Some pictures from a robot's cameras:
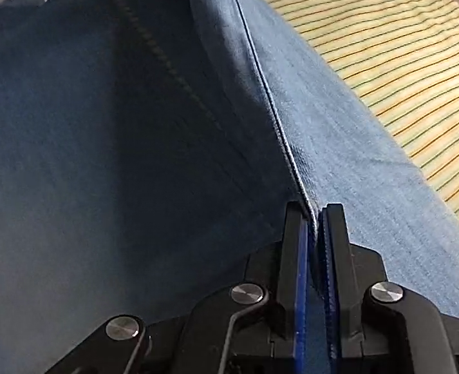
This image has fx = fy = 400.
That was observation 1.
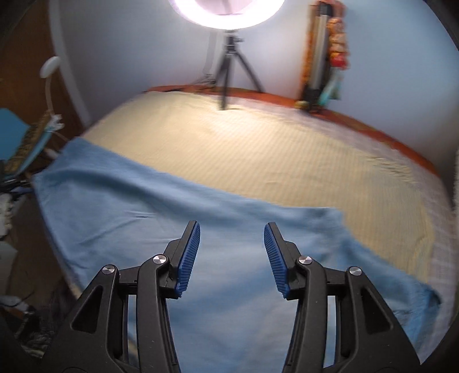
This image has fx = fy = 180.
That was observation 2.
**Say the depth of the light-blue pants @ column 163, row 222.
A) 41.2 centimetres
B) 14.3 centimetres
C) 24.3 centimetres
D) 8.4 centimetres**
C)

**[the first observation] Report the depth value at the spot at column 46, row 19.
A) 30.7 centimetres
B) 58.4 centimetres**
A)

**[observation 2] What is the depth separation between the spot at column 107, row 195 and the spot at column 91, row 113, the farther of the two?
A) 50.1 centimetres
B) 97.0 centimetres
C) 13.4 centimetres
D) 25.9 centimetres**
B)

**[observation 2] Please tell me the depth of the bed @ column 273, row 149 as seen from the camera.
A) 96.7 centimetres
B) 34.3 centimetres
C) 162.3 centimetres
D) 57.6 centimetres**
B)

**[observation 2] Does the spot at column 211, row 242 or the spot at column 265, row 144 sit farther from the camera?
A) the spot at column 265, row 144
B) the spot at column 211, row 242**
A)

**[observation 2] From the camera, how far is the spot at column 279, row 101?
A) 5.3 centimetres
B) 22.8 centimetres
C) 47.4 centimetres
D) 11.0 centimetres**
C)

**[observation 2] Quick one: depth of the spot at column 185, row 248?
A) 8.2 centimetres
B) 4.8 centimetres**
A)

